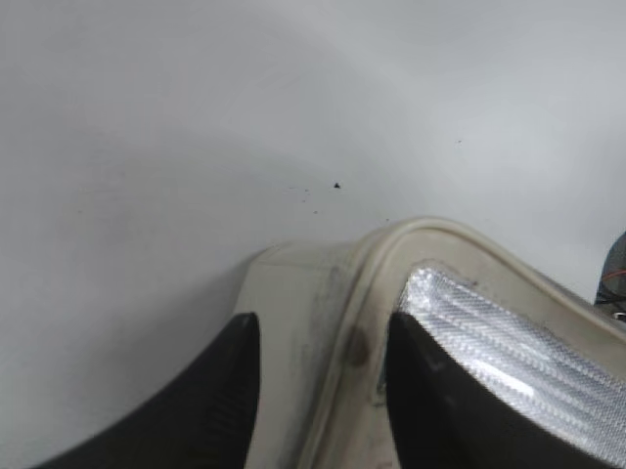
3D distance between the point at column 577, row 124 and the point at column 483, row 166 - 8 cm.
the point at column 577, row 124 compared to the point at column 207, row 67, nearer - The point at column 207, row 67.
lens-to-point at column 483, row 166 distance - 32 cm.
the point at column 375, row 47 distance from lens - 31 cm.
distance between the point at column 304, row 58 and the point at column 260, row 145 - 6 cm.
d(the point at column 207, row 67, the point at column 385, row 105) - 11 cm.
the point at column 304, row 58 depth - 30 cm.
